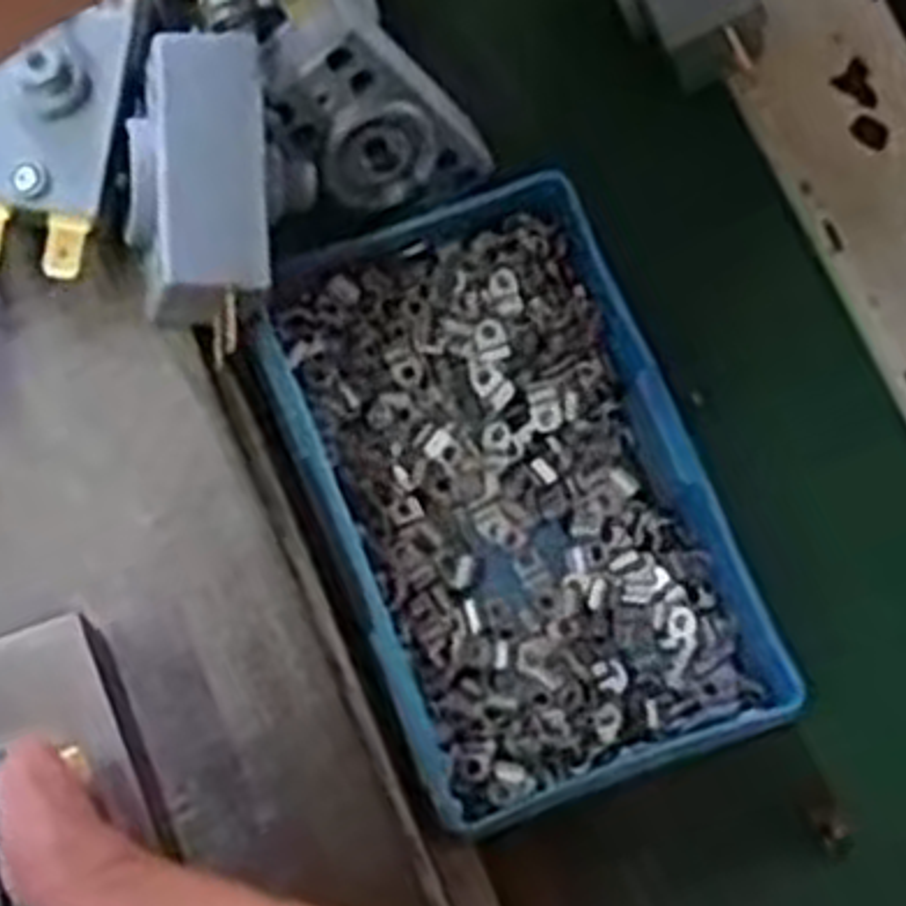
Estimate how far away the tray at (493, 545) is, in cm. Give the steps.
Endpoints: (405, 220), (631, 780)
Real size ~ 11.6 cm
Size in the image = sqrt((631 - 405)**2 + (780 - 220)**2) = 604 px
Focal length ~ 1610 px
Depth = focal length * real size / size in the image = 1610 * 11.6 / 604 = 30.9 cm
